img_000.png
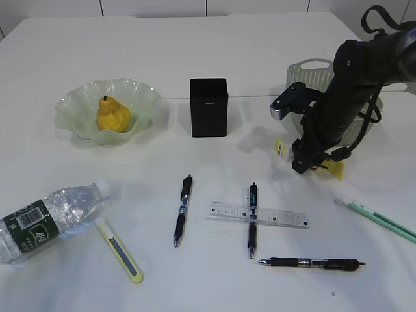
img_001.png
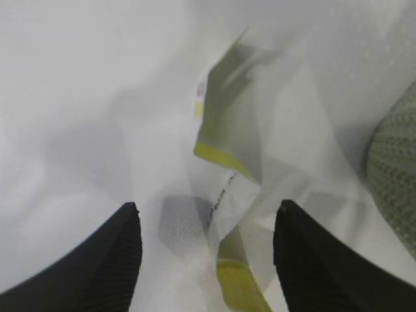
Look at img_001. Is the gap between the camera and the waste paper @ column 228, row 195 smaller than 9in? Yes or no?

yes

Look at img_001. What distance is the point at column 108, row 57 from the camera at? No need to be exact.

5in

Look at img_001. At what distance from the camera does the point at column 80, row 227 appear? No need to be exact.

5in

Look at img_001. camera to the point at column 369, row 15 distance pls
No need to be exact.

5in

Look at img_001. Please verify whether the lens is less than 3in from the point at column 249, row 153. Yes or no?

no

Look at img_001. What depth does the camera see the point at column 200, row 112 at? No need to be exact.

5in

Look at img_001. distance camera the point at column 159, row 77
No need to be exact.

5in

